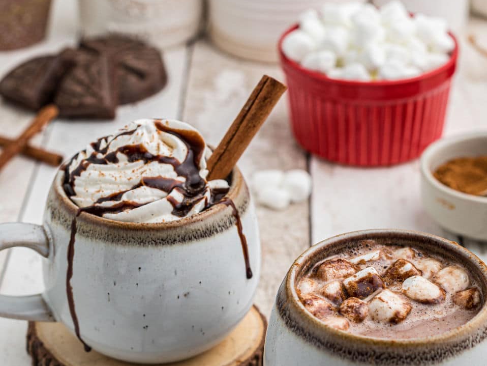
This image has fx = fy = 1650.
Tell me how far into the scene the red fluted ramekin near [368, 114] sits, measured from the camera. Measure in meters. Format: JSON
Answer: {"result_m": 0.922}
